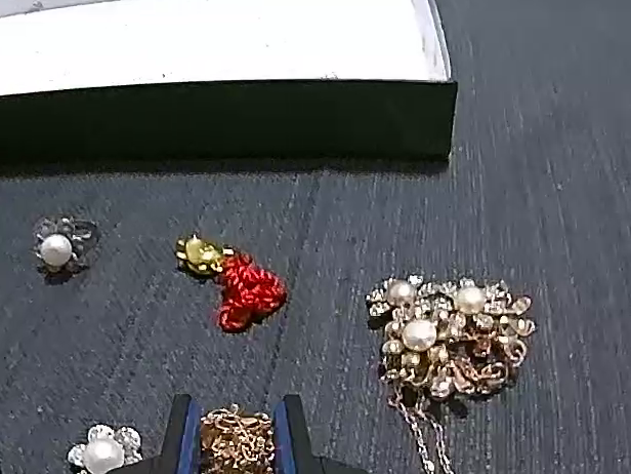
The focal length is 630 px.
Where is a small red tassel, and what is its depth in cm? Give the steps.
Pixel: (251, 289)
Edges: (225, 261), (259, 318)
Apparent size = sqrt((259 - 225)**2 + (318 - 261)**2) = 66 px
Real size ~ 2.2 cm
Depth = focal length * real size / apparent size = 630 * 2.2 / 66 = 21.0 cm
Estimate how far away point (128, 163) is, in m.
0.27
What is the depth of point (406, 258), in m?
0.21
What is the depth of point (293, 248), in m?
0.22
